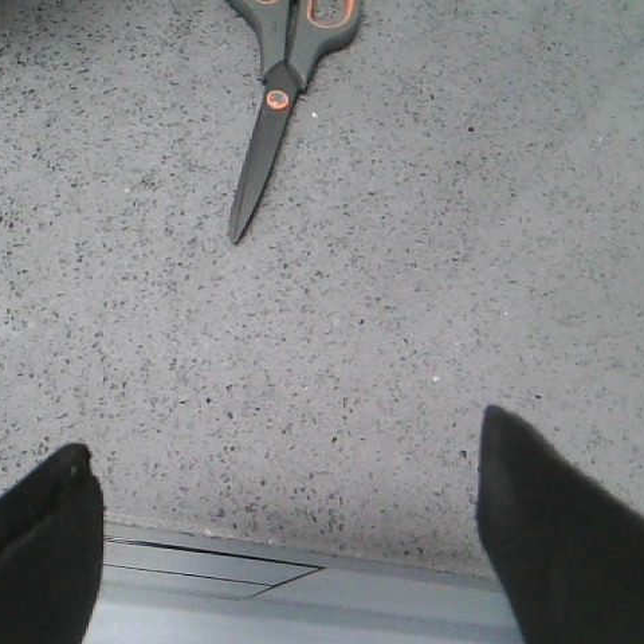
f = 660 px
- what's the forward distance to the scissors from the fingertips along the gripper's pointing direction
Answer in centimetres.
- Looks like 26.8 cm.
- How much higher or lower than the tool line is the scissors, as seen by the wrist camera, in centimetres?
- 7.9 cm up in the tool frame.
